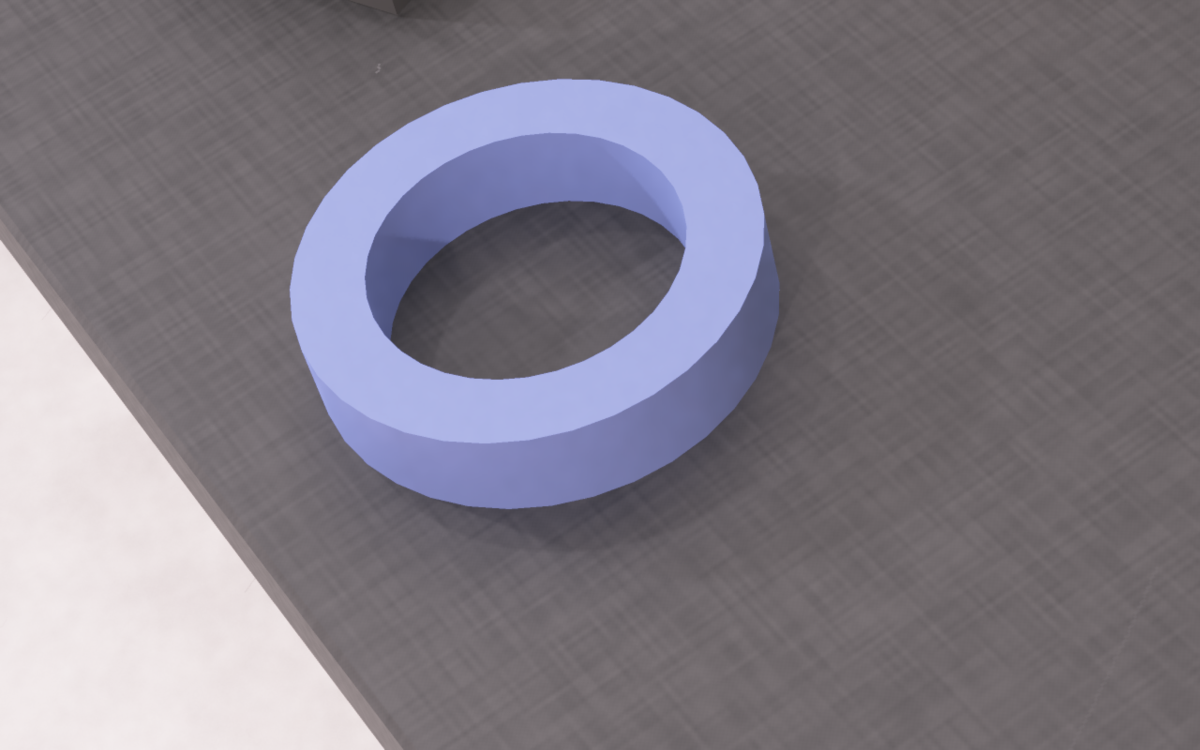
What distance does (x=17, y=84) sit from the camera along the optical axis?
0.784 metres

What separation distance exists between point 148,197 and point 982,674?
26.3 cm

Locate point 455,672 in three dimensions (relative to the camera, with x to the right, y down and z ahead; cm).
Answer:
(-3.1, 6.4, 63.3)

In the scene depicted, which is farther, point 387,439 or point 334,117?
point 334,117

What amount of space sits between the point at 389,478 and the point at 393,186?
74 mm

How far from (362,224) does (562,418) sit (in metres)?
0.083

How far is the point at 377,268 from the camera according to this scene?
69.1 centimetres

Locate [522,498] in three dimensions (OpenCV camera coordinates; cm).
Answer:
(-1.7, 2.8, 65.6)

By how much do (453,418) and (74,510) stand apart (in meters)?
1.224

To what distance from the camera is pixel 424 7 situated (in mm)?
773

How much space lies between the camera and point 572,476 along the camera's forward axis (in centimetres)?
65.0

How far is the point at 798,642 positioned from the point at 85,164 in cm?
25.0

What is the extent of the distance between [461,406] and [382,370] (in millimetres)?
23

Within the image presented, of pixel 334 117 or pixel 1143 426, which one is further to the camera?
pixel 334 117

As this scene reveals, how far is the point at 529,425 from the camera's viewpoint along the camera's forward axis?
64.2 centimetres

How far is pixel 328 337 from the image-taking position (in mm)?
670

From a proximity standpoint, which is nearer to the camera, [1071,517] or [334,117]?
[1071,517]

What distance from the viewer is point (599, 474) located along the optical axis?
2.139ft

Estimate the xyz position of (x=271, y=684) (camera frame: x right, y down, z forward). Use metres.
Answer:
(-0.193, 0.182, 1.717)

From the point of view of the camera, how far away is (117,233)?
2.429 ft

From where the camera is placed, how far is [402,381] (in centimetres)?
65.7
